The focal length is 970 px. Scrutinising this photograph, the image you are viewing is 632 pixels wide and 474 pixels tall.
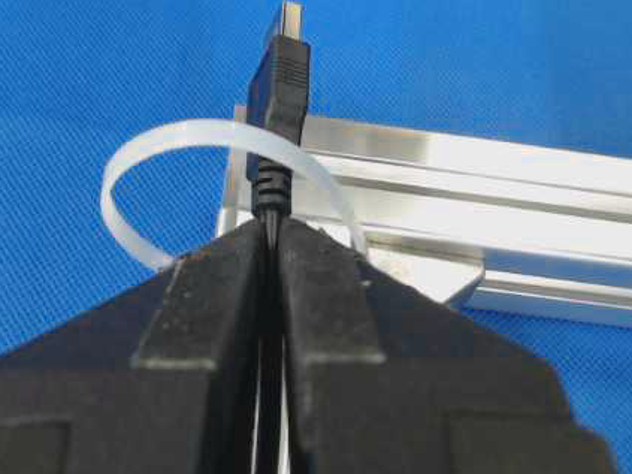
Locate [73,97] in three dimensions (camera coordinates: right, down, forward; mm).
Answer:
(-62, -36, 247)

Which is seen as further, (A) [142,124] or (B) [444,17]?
(B) [444,17]

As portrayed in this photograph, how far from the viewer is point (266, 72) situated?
0.16 m

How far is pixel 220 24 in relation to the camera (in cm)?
26.6

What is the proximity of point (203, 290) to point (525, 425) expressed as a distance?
48mm

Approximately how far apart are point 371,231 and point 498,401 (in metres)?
0.11

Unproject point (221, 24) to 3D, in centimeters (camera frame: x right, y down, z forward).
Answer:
(-2.6, -5.9, 26.6)

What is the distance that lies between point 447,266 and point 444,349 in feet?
0.34

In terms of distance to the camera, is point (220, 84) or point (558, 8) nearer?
point (220, 84)

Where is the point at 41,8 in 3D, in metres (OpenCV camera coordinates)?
(-0.075, -0.063, 0.261)

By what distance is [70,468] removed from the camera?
7.9cm

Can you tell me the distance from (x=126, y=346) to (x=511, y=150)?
13.4 cm

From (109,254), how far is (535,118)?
118mm

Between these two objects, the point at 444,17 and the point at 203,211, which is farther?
the point at 444,17

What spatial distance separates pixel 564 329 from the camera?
0.751 feet

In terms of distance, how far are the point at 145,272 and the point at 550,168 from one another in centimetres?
9.4

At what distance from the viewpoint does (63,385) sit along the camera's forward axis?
0.298ft

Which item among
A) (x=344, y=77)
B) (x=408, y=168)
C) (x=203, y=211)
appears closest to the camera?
(x=408, y=168)

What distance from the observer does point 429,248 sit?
20.5 cm

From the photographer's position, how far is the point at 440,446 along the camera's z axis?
0.267 ft

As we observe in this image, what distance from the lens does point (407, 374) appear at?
0.09 meters

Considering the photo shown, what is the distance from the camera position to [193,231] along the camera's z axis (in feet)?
0.76

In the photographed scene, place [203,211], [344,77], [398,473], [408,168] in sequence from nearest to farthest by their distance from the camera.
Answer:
[398,473] < [408,168] < [203,211] < [344,77]
